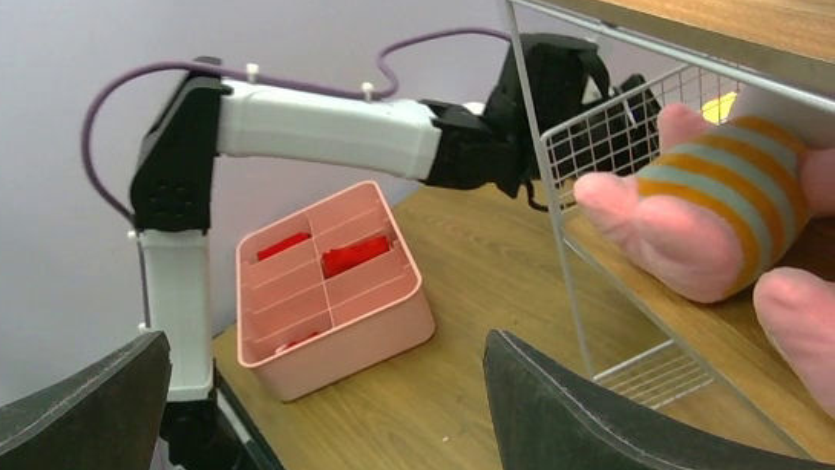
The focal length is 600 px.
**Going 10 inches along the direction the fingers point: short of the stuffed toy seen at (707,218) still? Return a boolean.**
False

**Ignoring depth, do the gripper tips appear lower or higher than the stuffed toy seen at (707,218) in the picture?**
Lower

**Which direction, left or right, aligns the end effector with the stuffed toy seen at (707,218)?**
right

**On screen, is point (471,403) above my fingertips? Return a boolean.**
False

